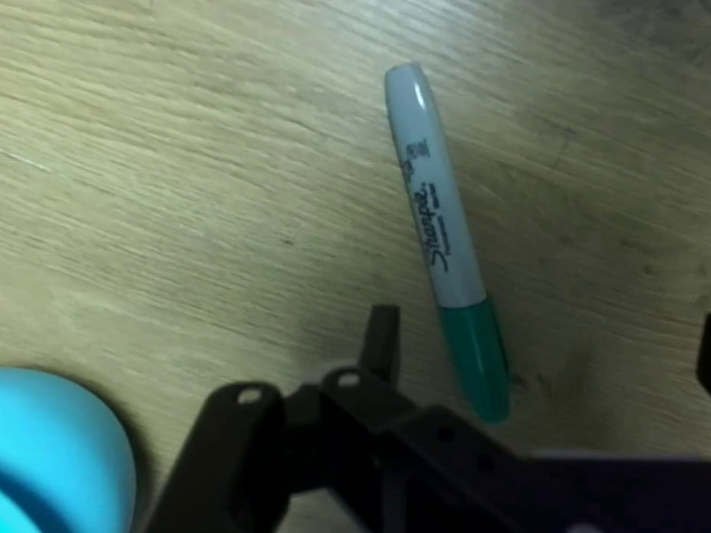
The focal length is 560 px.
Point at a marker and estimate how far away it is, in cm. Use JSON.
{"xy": [440, 215], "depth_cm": 20.7}
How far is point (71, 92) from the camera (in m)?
0.203
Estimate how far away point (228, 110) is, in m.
0.206
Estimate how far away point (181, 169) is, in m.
0.211
